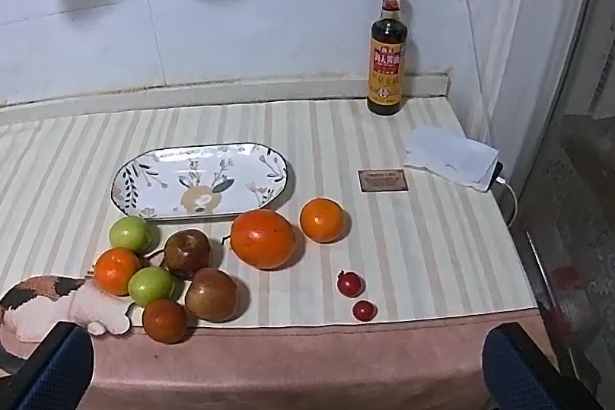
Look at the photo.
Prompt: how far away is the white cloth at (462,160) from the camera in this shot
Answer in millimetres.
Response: Measured from the camera, the white cloth at (462,160) is 733 millimetres away.

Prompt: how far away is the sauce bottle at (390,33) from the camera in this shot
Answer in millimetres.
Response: Measured from the camera, the sauce bottle at (390,33) is 742 millimetres away.

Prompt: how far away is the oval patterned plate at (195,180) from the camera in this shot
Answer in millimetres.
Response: Measured from the camera, the oval patterned plate at (195,180) is 742 millimetres away.

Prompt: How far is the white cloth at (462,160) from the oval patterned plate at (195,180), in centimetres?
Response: The segment joining the white cloth at (462,160) and the oval patterned plate at (195,180) has a length of 43.2 centimetres.

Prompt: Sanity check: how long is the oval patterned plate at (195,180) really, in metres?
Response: The span of the oval patterned plate at (195,180) along its longest direction is 0.279 metres.

